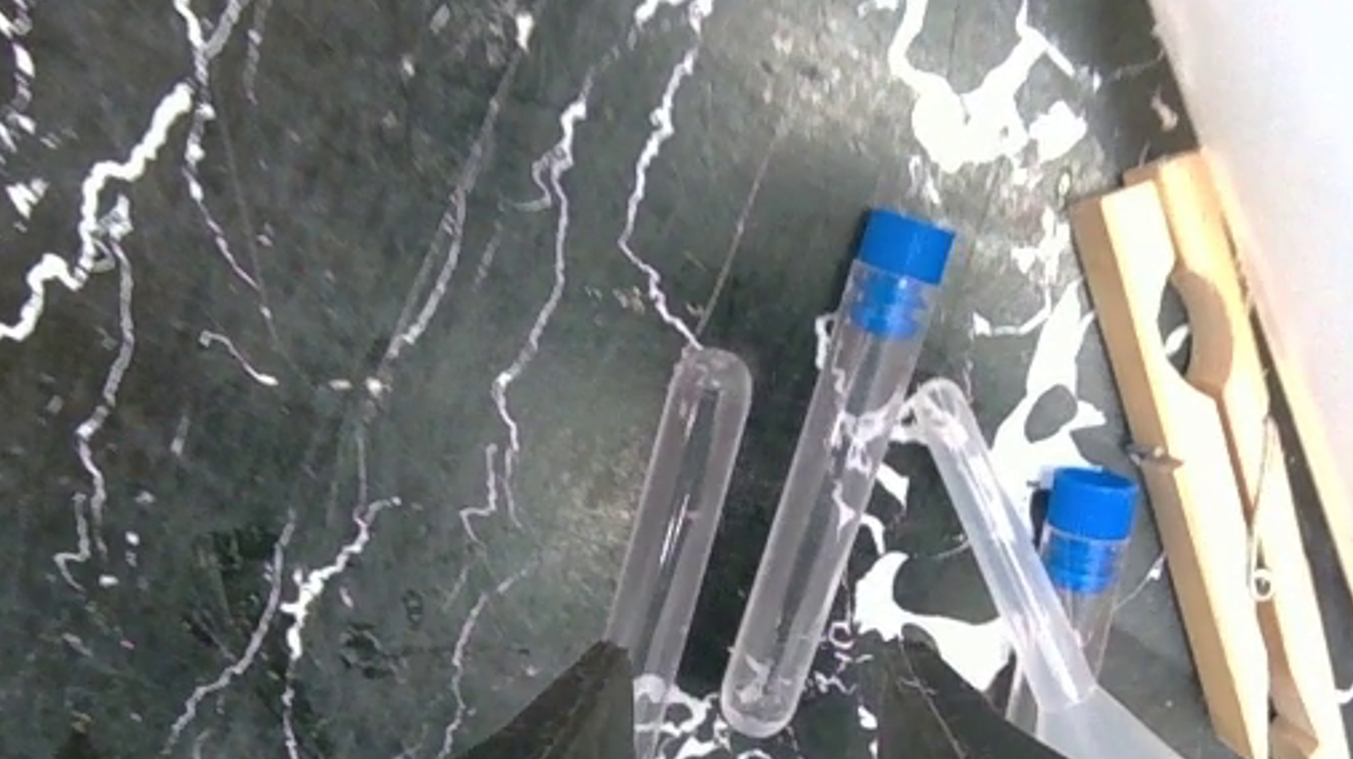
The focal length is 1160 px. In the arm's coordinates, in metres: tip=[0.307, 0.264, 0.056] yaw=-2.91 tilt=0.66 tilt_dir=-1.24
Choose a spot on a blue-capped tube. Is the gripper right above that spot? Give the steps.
Blue-capped tube: pixel (905, 247)
Spot straight below the gripper: (737, 569)
Error right in the picture ≈ 0.025 m
Error up in the picture ≈ 0.051 m
Picture right, in the arm's axes = (cos(yaw), sin(yaw)) = (cos(-2.91), sin(-2.91)) = (-0.973, -0.230)
Picture up, in the arm's axes = (-sin(yaw), cos(yaw)) = (0.230, -0.973)
Move = error right · picture right + error up · picture up = 0.025 · (-0.973, -0.230) + 0.051 · (0.230, -0.973) = (-0.013, -0.055) m
New position = tip + move = (0.307, 0.264) + (-0.013, -0.055) = (0.294, 0.209) m
Distance to move = √((-0.013)² + (-0.055)²) = 0.057 m
Lined up (within 0.02 m)? 0.057 ≥ 0.02, so no
